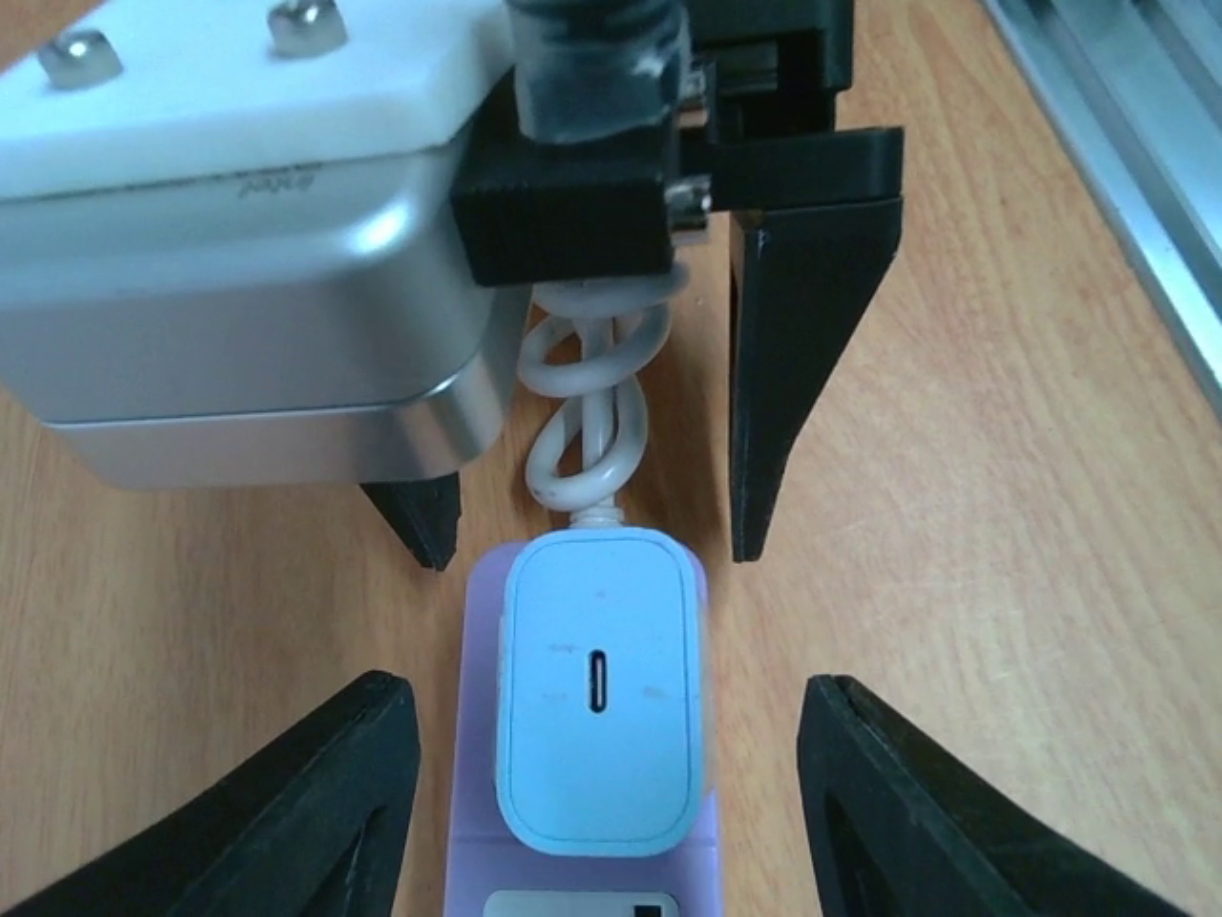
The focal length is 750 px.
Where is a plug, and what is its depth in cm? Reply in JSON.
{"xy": [604, 707], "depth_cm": 9.9}
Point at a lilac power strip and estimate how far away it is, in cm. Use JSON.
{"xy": [489, 860], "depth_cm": 13.2}
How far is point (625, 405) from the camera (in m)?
0.176
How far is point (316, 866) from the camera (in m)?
0.065
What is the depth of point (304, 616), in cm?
18.4
